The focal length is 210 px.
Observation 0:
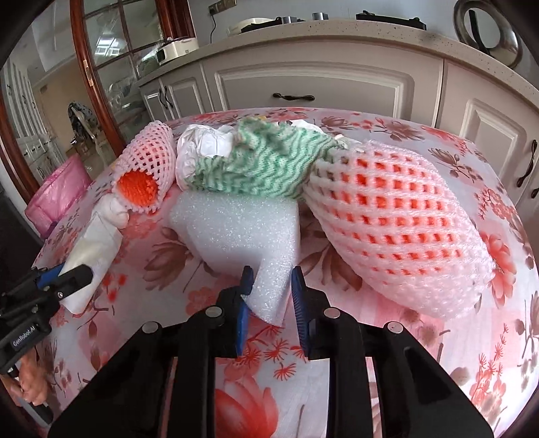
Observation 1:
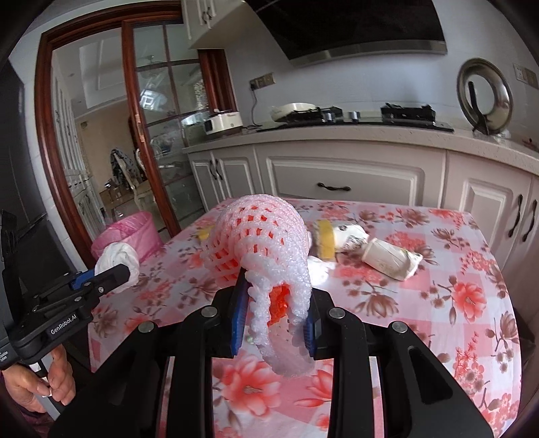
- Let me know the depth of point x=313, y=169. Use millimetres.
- 707 millimeters
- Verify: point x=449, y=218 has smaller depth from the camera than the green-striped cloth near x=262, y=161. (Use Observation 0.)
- yes
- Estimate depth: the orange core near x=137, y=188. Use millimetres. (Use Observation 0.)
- 188 millimeters
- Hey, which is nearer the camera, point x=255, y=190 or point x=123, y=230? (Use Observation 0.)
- point x=255, y=190
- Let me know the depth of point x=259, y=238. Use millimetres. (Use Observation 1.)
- 97 millimeters
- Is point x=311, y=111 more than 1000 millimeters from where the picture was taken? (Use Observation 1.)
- no
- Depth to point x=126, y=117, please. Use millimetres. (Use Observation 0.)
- 1073 millimeters
